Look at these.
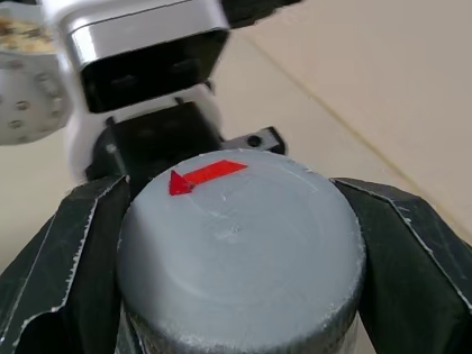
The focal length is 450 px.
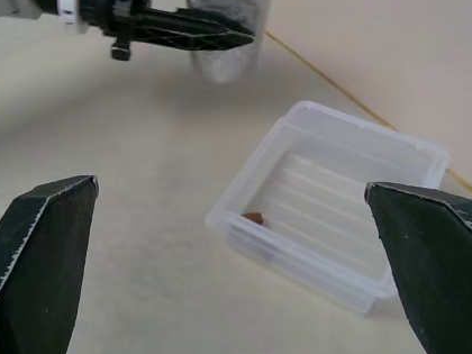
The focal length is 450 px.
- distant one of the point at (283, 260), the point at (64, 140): point at (64, 140)
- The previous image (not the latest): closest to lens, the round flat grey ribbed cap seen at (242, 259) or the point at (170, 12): round flat grey ribbed cap seen at (242, 259)
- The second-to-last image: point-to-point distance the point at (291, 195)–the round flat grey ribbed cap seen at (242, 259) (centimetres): 2
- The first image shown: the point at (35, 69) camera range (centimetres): 19
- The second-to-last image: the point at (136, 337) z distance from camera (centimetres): 8
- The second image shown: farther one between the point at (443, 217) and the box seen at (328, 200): box seen at (328, 200)
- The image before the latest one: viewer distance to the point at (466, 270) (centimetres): 7
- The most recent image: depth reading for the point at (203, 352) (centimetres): 24
